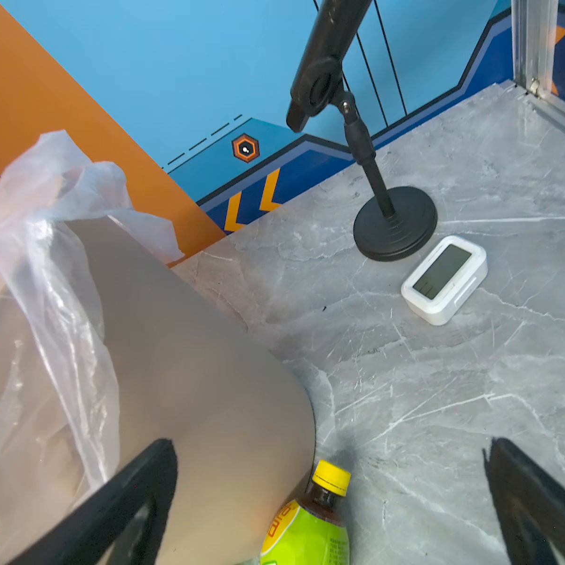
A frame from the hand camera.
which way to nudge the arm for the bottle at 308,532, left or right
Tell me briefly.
To line up with the bottle at 308,532, the gripper must shift left.
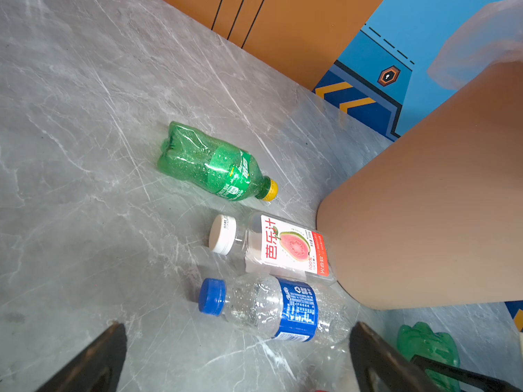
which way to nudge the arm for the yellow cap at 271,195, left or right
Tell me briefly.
To line up with the yellow cap at 271,195, the gripper must shift right.
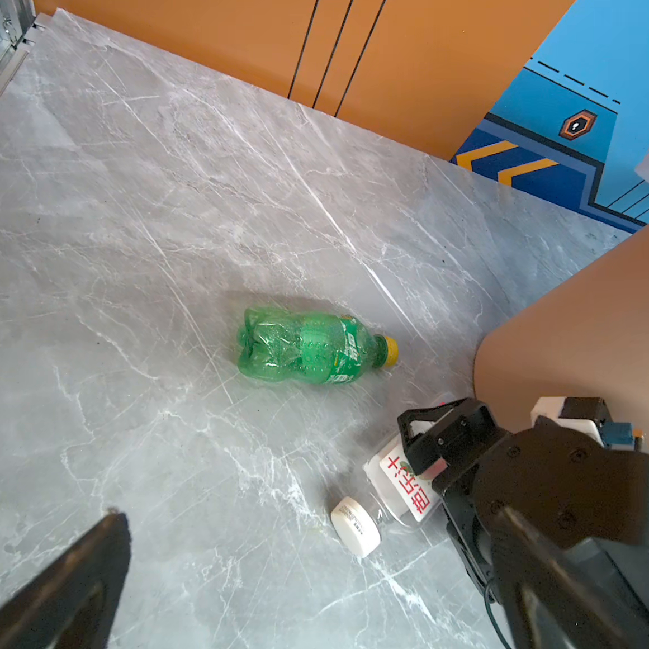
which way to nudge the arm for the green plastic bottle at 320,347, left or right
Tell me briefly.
To line up with the green plastic bottle at 320,347, the gripper must shift right.
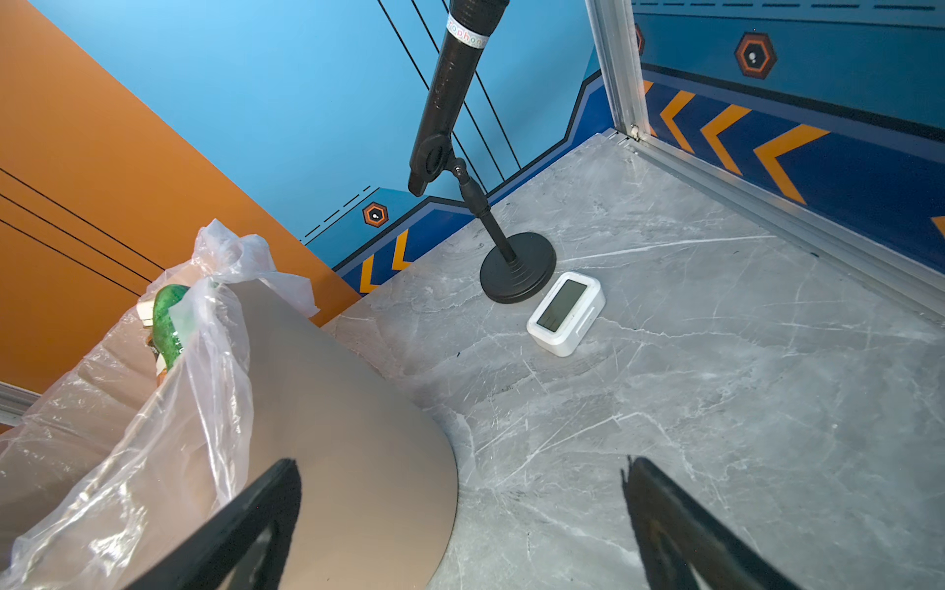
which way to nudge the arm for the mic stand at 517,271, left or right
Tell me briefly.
To line up with the mic stand at 517,271, the gripper must shift right.
